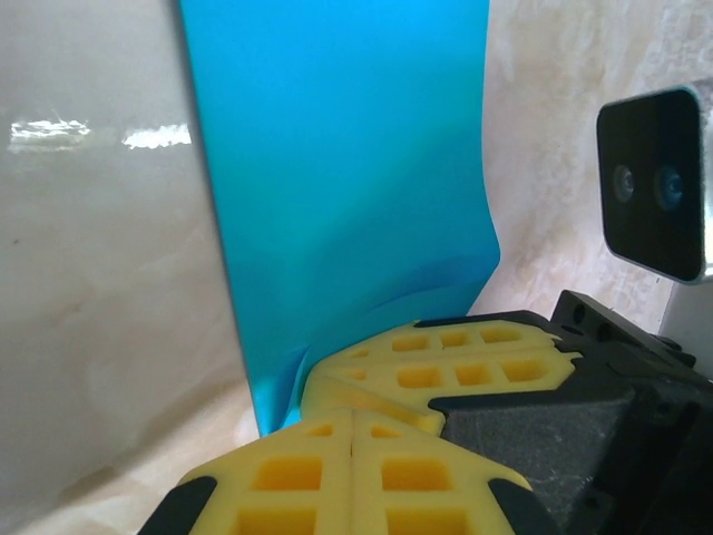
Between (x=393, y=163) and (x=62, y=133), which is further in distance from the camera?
(x=393, y=163)

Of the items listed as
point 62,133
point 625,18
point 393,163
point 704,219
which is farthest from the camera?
point 625,18

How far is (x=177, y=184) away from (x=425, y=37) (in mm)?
73

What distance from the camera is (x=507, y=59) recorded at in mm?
139

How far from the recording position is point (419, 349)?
0.119 metres

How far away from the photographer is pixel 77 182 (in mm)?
66

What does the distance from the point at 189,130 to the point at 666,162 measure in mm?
95

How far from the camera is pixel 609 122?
109 mm

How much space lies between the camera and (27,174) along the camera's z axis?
0.061 metres

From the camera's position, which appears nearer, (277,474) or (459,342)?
(277,474)

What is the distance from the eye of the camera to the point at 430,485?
73 millimetres

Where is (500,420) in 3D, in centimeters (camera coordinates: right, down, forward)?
(2.9, 2.8, 8.3)

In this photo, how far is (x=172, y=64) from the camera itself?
0.071 metres

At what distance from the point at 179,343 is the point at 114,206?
29 mm

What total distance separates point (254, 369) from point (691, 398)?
3.51 inches

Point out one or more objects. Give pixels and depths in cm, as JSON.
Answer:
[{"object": "paper", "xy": [345, 167], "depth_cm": 10.3}]

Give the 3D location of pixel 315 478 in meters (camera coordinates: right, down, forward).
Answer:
(-0.006, 0.034, 0.072)

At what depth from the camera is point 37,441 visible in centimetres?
7.2
